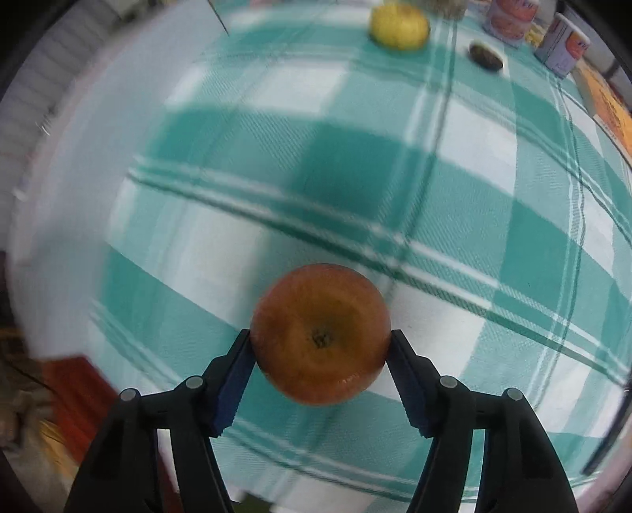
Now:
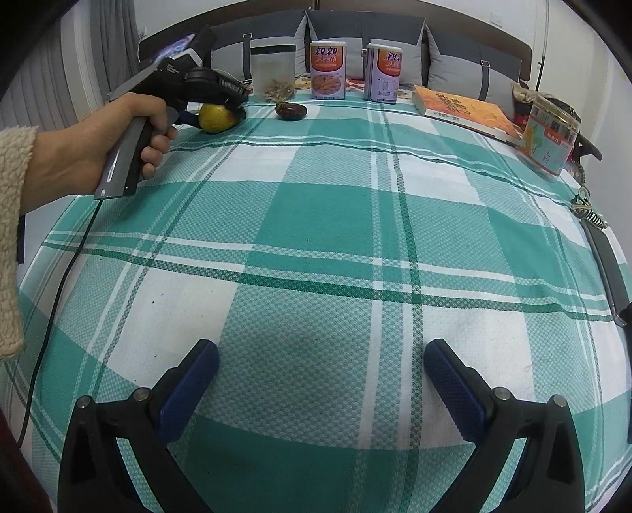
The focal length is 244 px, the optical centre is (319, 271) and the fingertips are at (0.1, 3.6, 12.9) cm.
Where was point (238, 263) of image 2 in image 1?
[487, 299]
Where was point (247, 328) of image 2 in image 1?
[483, 360]
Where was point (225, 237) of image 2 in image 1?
[475, 262]
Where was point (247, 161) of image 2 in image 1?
[473, 139]
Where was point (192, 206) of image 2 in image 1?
[432, 197]
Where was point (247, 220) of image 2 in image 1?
[492, 246]
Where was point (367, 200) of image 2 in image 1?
[564, 249]
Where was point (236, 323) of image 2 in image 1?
[477, 356]
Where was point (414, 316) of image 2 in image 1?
[554, 361]
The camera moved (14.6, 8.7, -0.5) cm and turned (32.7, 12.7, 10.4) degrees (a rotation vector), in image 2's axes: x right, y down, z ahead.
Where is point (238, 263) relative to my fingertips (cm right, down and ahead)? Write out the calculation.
Match in image 1: (487, 299)
Lens distortion: too large to triangulate
Depth by eye ≈ 14.2 cm
Right of the camera ≈ -4.9 cm
Down from the camera ≈ -0.5 cm
From the fingertips = (right, down, depth) - fingertips = (-4.9, -0.5, 14.2) - (0.1, 3.6, 12.9) = (-5.0, -4.1, 1.3) cm
Is that point where the fingertips would close? no
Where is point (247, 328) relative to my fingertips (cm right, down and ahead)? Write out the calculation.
Match in image 1: (483, 360)
Lens distortion: too large to triangulate
Depth by eye ≈ 11.8 cm
Right of the camera ≈ -3.7 cm
Down from the camera ≈ 2.9 cm
From the fingertips = (right, down, depth) - fingertips = (-3.7, 2.9, 11.8) - (0.1, 3.6, 12.9) = (-3.8, -0.7, -1.1) cm
Is that point where the fingertips would close? maybe
